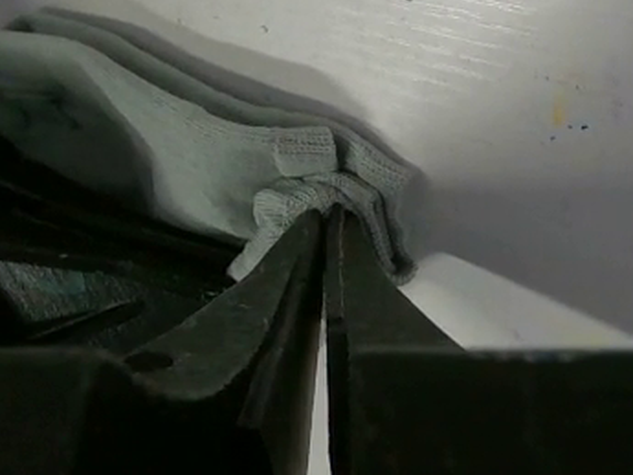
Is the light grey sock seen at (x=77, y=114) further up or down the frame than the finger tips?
up
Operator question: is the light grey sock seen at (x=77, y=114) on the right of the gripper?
nope
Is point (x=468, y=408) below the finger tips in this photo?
yep
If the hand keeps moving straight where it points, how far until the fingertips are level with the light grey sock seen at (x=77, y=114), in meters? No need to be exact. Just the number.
0.04
